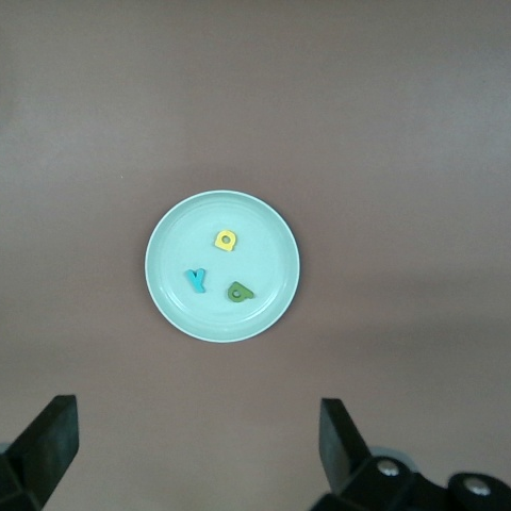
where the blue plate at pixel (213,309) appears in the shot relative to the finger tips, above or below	above
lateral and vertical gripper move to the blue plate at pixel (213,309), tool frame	left by 0.7 cm; down by 5.7 cm
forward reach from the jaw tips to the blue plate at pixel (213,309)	39.3 cm
